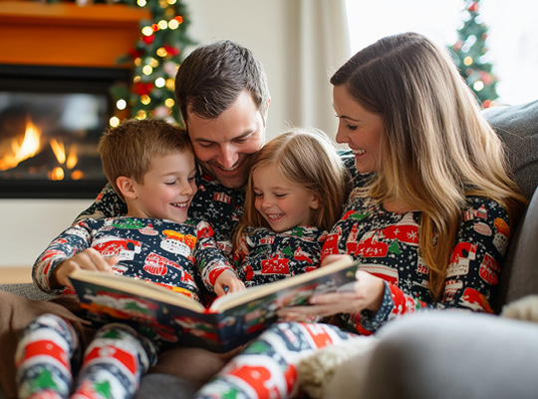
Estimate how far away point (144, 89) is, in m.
3.705
